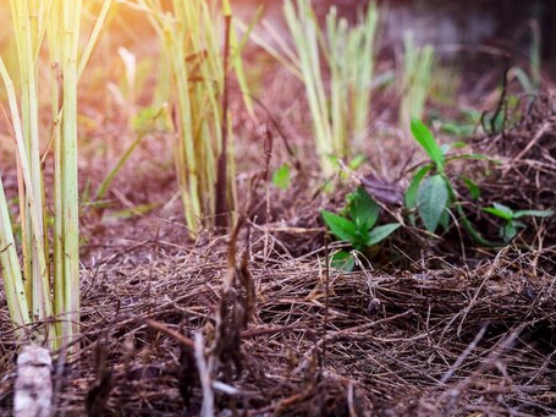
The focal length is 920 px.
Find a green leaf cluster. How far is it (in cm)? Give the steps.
Location: (357, 226)
Opposite edges: (339, 268), (370, 196)
Size in the image = √((370 − 339)² + (268 − 196)²) = 78 px
Physical size ≈ 11.0 cm
Depth = focal length × physical size / size in the image = 920 × 11.0 / 78 = 129.7 cm
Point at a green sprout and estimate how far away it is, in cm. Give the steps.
Location: (438, 185)
Opposite edges: (418, 119), (447, 226)
Size in the image = √((447 − 418)² + (226 − 119)²) = 111 px
Physical size ≈ 15.7 cm
Depth = focal length × physical size / size in the image = 920 × 15.7 / 111 = 130.1 cm
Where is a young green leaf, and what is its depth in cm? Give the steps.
Location: (433, 201)
Opposite edges: (428, 230), (435, 175)
Size in the image = √((435 − 428)² + (230 − 175)²) = 55 px
Physical size ≈ 7.8 cm
Depth = focal length × physical size / size in the image = 920 × 7.8 / 55 = 130.5 cm
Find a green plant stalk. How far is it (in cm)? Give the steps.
Location: (414, 80)
Opposite edges: (409, 131), (412, 34)
Size in the image = √((412 − 409)² + (131 − 34)²) = 97 px
Physical size ≈ 29.4 cm
Depth = focal length × physical size / size in the image = 920 × 29.4 / 97 = 278.8 cm
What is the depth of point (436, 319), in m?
1.127
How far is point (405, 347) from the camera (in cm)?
107.2
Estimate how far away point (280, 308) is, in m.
1.111
